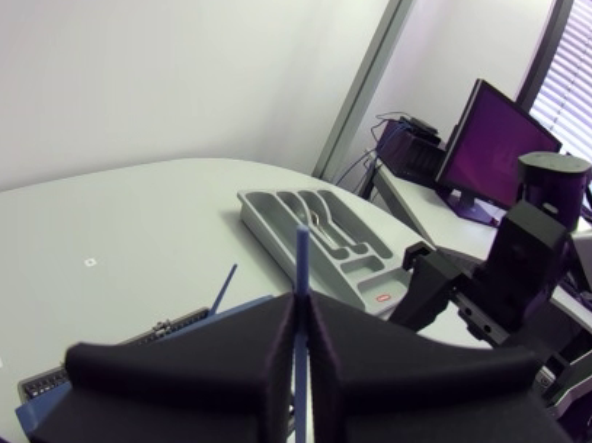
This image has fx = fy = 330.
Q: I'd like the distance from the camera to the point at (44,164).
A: about 21.2 inches
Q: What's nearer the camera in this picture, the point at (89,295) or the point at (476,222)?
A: the point at (89,295)
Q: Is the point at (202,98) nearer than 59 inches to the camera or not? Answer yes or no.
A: yes
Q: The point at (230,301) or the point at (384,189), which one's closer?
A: the point at (230,301)
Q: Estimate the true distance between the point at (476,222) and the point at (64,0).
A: about 63.1 inches
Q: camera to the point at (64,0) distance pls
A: about 14.8 inches
